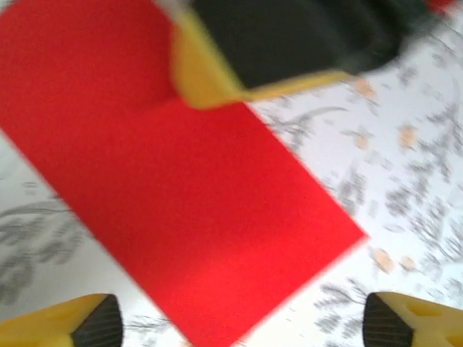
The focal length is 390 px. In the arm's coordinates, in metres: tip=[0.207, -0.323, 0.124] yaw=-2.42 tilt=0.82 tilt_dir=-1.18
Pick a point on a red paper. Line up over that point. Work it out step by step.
Red paper: at (194, 197)
Where the gripper would land: (169, 303)
Gap right in the image ~ 0.009 m
Gap up in the image ~ 0.051 m
Image right, in the arm's axes = (cos(yaw), sin(yaw)) = (cos(-2.42), sin(-2.42)) = (-0.751, -0.661)
Image up, in the arm's axes = (-sin(yaw), cos(yaw)) = (0.661, -0.751)
Move = gap right * image right + gap up * image up = 0.009 * (-0.751, -0.661) + 0.051 * (0.661, -0.751) = (0.027, -0.044) m
Target = tip + move = (0.207, -0.323) + (0.027, -0.044) = (0.234, -0.367) m
Distance to move = sqrt(0.027**2 + (-0.044)**2) = 0.052 m
Already lined up (within 0.02 m)? 0.052 >= 0.02, so no
